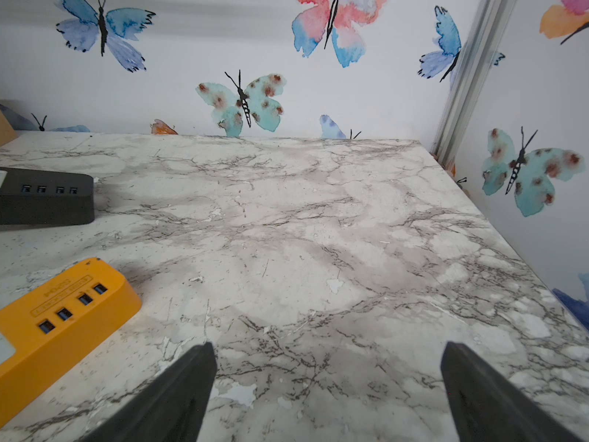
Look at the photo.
Prompt: What lateral offset separates the orange power strip from the gripper's fingertips? Answer in mm. Positive means right.
Response: -178

Prompt: Does the TCP fall short of the orange power strip after 80 millimetres along its heading?
Response: nope

